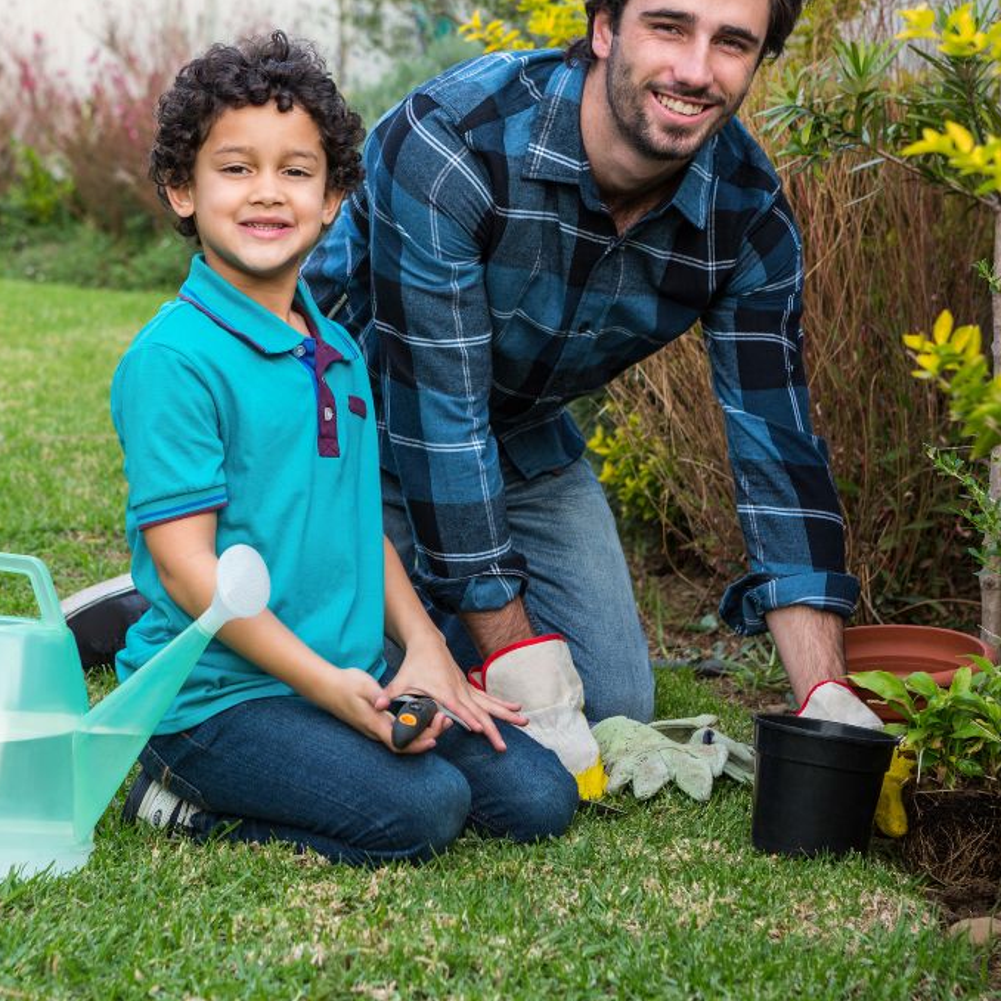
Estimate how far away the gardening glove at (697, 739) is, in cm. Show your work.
Edges: (662, 719), (749, 784)
Physical span ≈ 17.8 cm
Span in the image = √((749 - 662)² + (784 - 719)²) = 109 px
Focal length ≈ 1590 px
Depth = focal length · physical span / span in the image = 1590 · 17.8 / 109 = 259.7 cm
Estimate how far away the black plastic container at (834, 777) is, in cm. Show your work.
Edges: (753, 746), (897, 746)
Physical span ≈ 19.9 cm
Span in the image = 897 - 753 = 144 px
Depth = focal length · physical span / span in the image = 1590 · 19.9 / 144 = 219.7 cm
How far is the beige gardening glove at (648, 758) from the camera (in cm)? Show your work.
Edges: (602, 755), (717, 755)
Physical span ≈ 18.3 cm
Span in the image = 717 - 602 = 115 px
Depth = focal length · physical span / span in the image = 1590 · 18.3 / 115 = 253.0 cm
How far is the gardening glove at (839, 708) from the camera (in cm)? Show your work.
Edges: (796, 710), (884, 726)
Physical span ≈ 13.4 cm
Span in the image = √((884 - 796)² + (726 - 710)²) = 89 px
Depth = focal length · physical span / span in the image = 1590 · 13.4 / 89 = 239.4 cm
